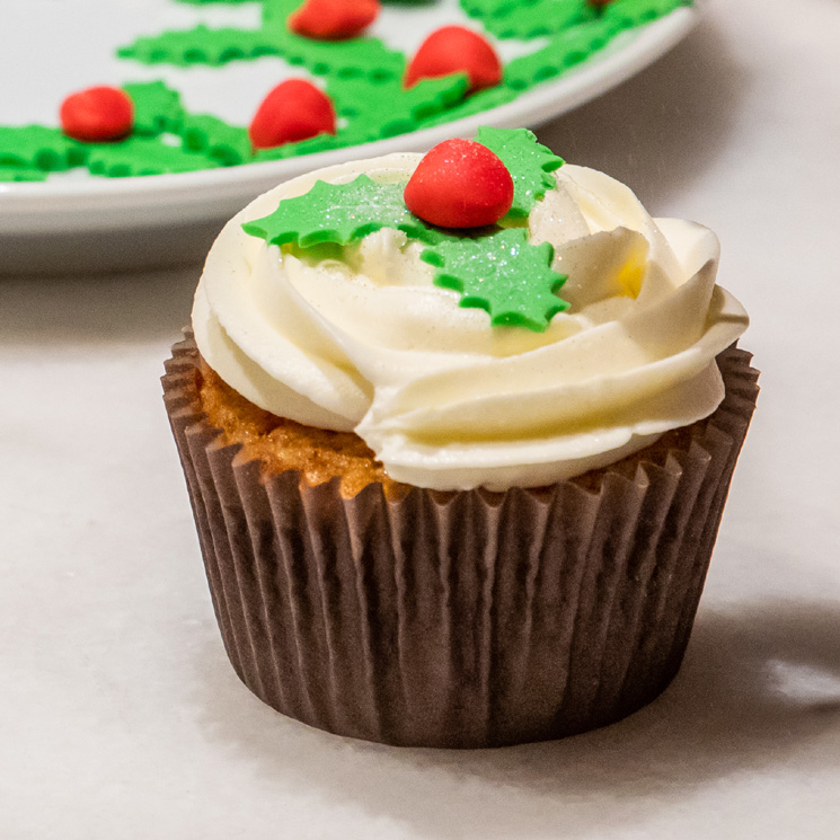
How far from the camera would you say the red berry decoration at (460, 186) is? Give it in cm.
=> Roughly 22.2 cm
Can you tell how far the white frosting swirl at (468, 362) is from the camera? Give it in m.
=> Roughly 0.214 m
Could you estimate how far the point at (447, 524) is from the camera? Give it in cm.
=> Roughly 21.6 cm
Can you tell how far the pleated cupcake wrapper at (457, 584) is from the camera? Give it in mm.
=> Roughly 223 mm
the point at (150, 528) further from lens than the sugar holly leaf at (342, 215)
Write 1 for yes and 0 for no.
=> 1
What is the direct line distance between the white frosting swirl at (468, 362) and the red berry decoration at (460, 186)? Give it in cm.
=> Roughly 2.2 cm
